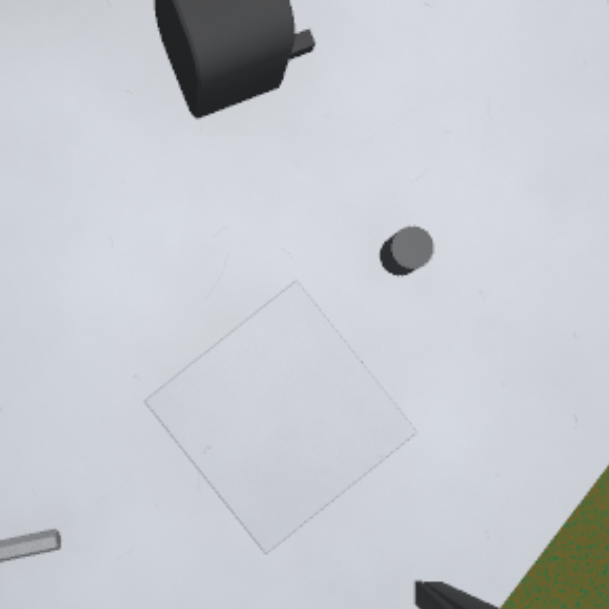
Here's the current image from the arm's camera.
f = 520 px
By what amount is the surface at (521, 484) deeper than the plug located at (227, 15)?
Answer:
Roughly 4.1 cm farther from the camera.
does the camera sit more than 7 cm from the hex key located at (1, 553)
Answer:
Yes
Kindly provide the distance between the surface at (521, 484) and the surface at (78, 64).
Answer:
roughly 24.1 cm
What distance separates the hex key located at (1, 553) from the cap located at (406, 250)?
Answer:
It comes to 18.9 cm.
